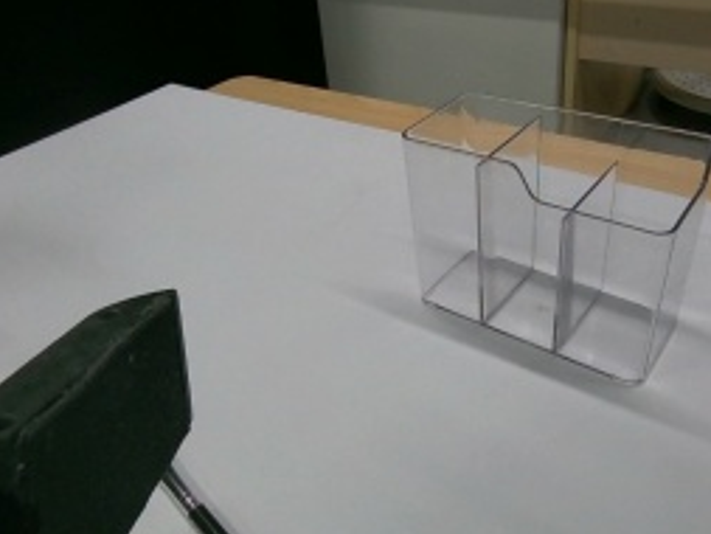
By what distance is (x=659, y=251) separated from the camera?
224 mm

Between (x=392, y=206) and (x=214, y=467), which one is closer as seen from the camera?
(x=214, y=467)

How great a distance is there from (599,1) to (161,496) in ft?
4.725

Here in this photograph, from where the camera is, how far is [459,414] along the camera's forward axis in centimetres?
27.2

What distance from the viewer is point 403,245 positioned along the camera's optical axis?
1.271 ft

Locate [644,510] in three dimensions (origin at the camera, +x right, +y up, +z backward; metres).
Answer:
(0.110, -0.093, -0.221)

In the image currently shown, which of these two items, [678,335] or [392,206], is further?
[392,206]

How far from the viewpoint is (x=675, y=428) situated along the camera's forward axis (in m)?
0.248

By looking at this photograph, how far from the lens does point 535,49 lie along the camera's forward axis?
148.6 centimetres

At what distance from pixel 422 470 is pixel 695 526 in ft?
0.345

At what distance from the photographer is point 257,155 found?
0.526 m

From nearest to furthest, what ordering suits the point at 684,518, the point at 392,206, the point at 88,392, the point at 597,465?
the point at 88,392 → the point at 684,518 → the point at 597,465 → the point at 392,206

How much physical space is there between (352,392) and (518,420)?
3.12 inches

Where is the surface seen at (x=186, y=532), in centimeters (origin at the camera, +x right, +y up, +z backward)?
(-6.6, -10.6, -24.6)

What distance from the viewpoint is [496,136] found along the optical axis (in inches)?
11.92

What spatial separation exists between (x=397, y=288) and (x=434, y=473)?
0.127m

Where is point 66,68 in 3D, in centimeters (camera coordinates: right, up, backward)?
(-56.0, 38.6, -124.3)

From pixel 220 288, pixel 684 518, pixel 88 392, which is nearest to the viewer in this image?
pixel 88 392

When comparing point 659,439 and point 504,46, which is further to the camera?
point 504,46

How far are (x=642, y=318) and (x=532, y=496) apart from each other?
8.6 centimetres

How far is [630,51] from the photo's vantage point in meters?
1.367

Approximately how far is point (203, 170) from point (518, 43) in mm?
1218

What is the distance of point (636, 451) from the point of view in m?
0.242
